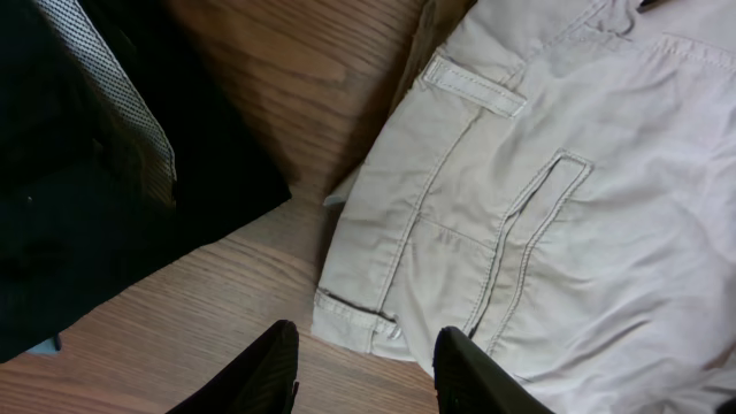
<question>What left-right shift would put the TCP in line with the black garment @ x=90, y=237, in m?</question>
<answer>left: 0.129 metres</answer>
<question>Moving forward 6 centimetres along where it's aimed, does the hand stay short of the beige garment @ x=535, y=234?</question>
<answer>yes</answer>
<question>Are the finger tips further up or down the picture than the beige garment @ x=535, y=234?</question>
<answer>down</answer>
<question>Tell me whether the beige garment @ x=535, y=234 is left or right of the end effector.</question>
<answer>right</answer>
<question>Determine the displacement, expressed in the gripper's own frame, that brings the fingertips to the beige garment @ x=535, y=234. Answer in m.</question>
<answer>right: 0.096 metres, down: 0.035 metres and forward: 0.116 metres</answer>
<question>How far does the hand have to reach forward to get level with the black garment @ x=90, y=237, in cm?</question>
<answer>about 7.7 centimetres</answer>
